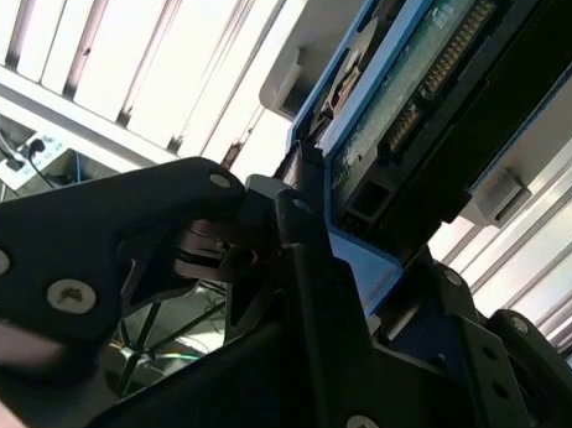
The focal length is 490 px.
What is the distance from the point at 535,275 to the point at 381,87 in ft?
1.127

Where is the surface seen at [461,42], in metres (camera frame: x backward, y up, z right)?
(-0.108, 0.038, 0.039)

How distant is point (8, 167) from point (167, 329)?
66.7 cm

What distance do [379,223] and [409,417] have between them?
0.187 ft

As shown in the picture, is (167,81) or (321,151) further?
(167,81)

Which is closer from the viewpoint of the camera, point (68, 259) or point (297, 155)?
point (68, 259)

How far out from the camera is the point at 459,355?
0.299 ft

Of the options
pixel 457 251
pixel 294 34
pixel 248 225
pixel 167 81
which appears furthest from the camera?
pixel 457 251

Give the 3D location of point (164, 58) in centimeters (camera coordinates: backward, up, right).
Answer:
(-34.1, 10.6, -8.2)

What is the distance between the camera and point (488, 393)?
0.081m

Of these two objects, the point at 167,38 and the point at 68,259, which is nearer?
the point at 68,259

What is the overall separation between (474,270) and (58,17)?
0.368 m

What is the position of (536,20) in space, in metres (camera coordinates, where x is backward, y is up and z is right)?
(-0.100, 0.040, 0.052)

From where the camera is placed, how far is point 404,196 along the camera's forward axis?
0.121 meters

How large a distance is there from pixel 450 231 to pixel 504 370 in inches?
12.63

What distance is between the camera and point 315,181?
0.142 metres

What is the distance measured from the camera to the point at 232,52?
1.102ft

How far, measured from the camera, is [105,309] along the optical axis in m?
0.070

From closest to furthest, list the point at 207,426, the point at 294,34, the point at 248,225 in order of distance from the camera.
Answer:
the point at 207,426
the point at 248,225
the point at 294,34

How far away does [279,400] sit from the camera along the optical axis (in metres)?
0.072

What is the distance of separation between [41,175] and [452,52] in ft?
4.311

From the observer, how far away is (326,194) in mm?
141

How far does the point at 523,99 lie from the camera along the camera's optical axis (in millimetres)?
106
